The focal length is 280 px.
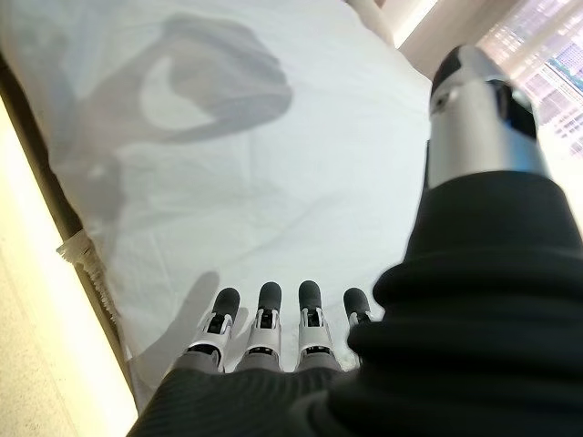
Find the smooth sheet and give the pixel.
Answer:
(274, 190)

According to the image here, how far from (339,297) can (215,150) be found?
8.07 inches

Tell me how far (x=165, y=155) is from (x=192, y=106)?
63 millimetres

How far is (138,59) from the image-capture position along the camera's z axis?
0.983 ft

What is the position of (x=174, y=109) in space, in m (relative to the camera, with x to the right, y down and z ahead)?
(-0.124, -0.123, 0.302)

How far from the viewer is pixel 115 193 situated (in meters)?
0.285

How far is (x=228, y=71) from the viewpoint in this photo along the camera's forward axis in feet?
1.075

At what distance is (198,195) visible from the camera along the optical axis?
11.52 inches

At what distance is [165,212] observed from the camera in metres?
0.287

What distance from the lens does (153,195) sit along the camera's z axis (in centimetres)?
28.7

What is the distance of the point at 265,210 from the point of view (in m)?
0.299

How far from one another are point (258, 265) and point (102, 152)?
0.639 ft

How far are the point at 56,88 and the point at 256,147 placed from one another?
20.7 cm

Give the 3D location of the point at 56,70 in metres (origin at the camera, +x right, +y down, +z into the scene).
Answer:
(-0.238, -0.156, 0.284)

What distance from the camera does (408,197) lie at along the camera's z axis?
0.345m
